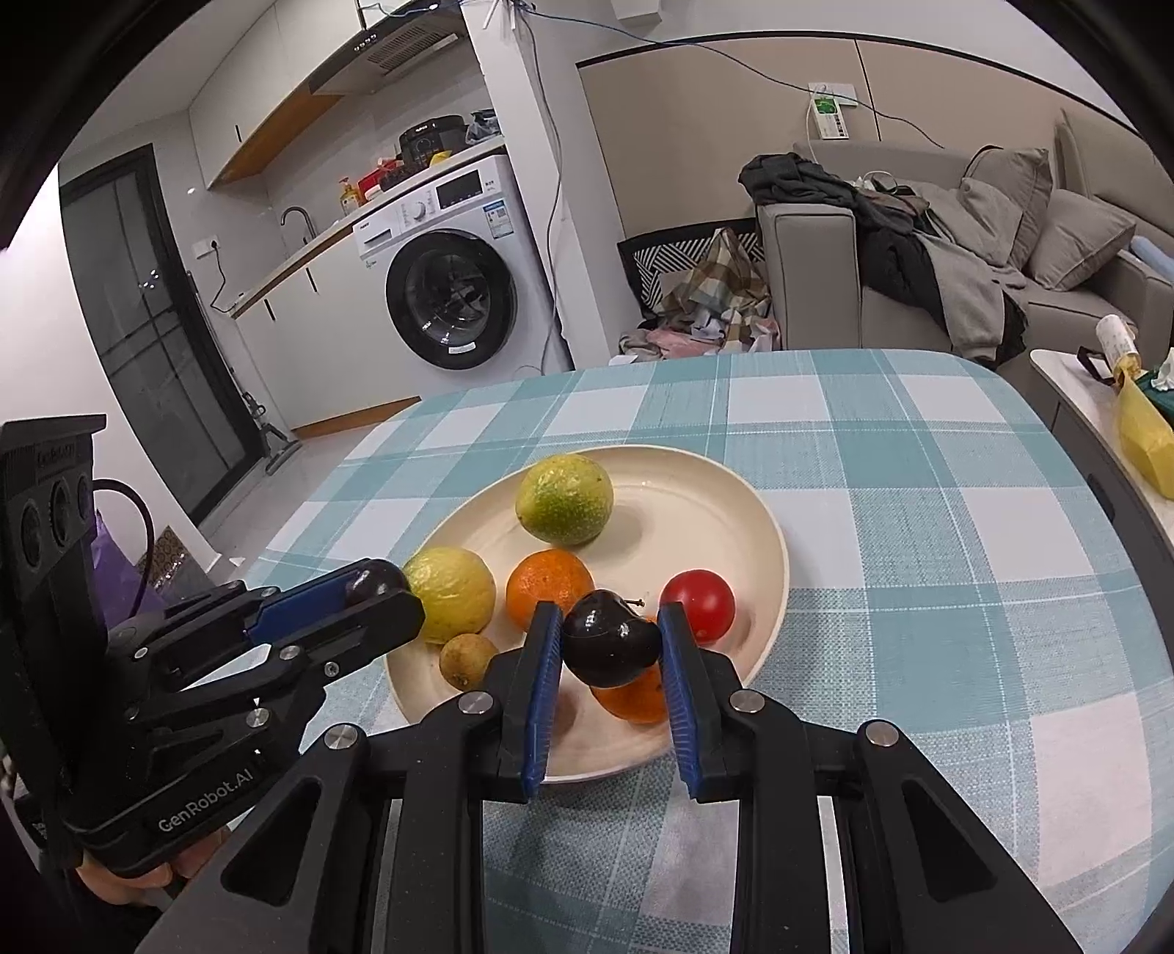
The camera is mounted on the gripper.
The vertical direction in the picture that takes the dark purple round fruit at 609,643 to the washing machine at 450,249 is up.
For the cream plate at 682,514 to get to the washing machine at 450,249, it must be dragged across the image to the left.
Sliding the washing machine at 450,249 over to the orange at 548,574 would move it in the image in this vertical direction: down.
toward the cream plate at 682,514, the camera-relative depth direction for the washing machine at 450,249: closer
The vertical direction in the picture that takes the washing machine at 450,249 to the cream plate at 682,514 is down.
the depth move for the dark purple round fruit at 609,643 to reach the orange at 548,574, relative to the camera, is farther
